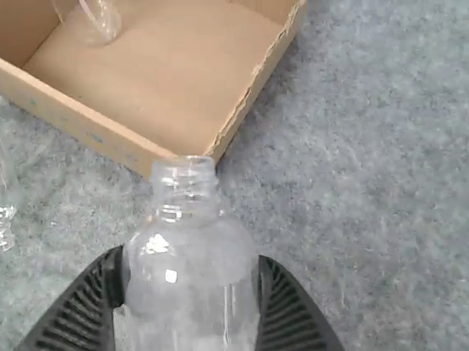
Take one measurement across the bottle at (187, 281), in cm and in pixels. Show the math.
Actual span ≈ 4.1 cm
Edges: (126, 282), (257, 280)
Span in the image = √((257 - 126)² + (282 - 280)²) = 131 px
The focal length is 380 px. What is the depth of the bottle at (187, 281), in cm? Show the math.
Distance from the camera = focal length · actual span / span in the image = 380 · 4.1 / 131 = 11.9 cm
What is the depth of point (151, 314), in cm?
11.6
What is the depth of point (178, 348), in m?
0.118
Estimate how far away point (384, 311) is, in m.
0.221
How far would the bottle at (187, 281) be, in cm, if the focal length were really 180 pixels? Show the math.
Distance from the camera = focal length · actual span / span in the image = 180 · 4.1 / 131 = 5.6 cm
